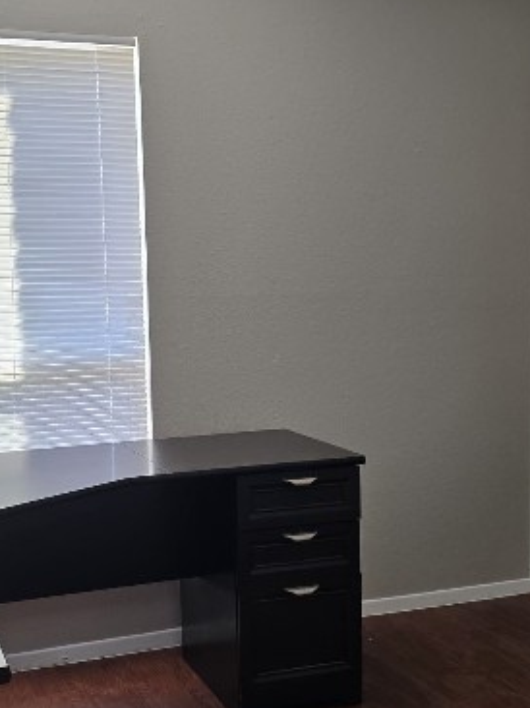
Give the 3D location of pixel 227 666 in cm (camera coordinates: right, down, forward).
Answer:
(-12, 100, 279)

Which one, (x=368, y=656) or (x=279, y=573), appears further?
(x=368, y=656)

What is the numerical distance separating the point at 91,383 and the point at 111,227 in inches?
22.2

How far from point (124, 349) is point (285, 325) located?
636 millimetres

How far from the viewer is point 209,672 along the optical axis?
295 cm

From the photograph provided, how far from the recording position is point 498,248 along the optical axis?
381cm

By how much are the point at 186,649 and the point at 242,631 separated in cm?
59

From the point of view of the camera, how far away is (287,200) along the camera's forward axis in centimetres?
341

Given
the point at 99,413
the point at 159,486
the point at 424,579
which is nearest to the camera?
the point at 159,486

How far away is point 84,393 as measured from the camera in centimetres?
314

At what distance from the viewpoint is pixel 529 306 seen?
389cm

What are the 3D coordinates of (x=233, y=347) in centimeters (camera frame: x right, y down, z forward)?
(-13, -2, 335)

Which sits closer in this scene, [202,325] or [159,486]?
[159,486]

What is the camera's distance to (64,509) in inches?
107

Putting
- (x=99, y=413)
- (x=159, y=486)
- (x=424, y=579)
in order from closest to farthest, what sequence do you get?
(x=159, y=486)
(x=99, y=413)
(x=424, y=579)

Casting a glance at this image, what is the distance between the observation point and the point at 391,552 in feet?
12.1

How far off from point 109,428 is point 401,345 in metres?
1.24

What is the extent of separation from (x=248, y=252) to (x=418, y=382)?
36.1 inches

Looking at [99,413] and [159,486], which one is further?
[99,413]

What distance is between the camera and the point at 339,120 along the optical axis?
348cm

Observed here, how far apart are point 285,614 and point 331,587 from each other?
18 cm

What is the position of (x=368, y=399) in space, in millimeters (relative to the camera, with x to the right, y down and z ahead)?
(406, 185, 3605)

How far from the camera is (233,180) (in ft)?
10.9
